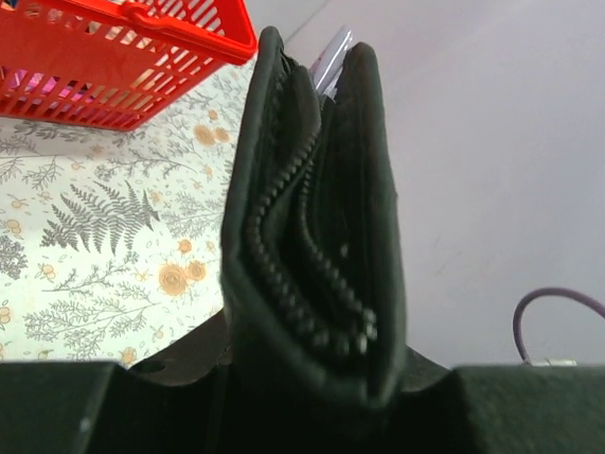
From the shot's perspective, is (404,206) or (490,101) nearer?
(490,101)

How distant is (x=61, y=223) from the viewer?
0.48 meters

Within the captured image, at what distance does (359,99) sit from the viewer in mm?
85

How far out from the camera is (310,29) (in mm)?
908

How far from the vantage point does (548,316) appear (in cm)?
63.9

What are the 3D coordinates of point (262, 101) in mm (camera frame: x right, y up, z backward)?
(-8, 25, -83)

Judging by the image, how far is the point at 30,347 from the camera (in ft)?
1.36

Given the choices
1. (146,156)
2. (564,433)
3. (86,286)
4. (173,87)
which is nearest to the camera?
(564,433)

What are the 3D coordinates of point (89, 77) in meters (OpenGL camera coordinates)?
(-0.225, 0.157, -0.440)

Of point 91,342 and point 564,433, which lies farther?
point 91,342

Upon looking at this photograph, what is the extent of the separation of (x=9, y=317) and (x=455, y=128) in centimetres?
68.8

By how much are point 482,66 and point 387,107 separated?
0.18 meters

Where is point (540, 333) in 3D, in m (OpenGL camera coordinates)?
(0.377, -0.168, -0.648)

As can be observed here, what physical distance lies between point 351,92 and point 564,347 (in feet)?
2.30

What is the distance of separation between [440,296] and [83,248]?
0.58 metres

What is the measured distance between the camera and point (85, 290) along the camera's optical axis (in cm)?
47.4

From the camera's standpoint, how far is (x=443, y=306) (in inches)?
29.34

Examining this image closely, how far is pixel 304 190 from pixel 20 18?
0.39 meters

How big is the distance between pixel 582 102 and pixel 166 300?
0.64 m

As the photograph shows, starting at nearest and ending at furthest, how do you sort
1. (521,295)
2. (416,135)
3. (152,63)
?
(152,63) → (521,295) → (416,135)

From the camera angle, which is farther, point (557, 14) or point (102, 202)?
point (557, 14)

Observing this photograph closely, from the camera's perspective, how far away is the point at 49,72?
41.6cm

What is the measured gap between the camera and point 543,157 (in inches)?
24.86
